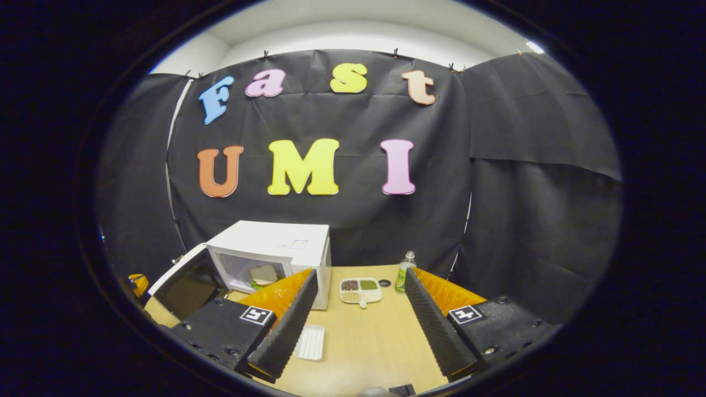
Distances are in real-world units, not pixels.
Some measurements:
How much is the distance from point [351, 118] to point [367, 222]? Tell me briefly. -> Straight-line distance, point [351, 118] to point [367, 222]: 61.2 centimetres.
Work out how far the microwave at [276, 242] is from the camera's viewpoint. Answer in a sentence. -> The image puts the microwave at [276, 242] at a depth of 53.5 centimetres.
For this image, determine the depth of the sandwich at [263, 274]. Answer in a sentence. -> From where the picture was taken, the sandwich at [263, 274] is about 56.9 centimetres away.
Find the distance between point [351, 118] and the camera. Answer in a sentence. -> Point [351, 118] lies at roughly 80.9 centimetres from the camera.
Seen from the camera, which is farther off, point [427, 206] or point [406, 266]? Answer in a sentence. -> Of point [427, 206] and point [406, 266], the more remote from the camera is point [427, 206].
depth of point [339, 201]
Answer in a sentence. -> As far as I can tell, point [339, 201] is 87.2 centimetres from the camera.
Say the depth of point [367, 222]. Answer in a sentence. -> From the lens, point [367, 222] is about 89.7 centimetres away.
Are the camera and point [287, 82] less than 40 centimetres apart? Write 1 for yes and 0 for no. -> 0
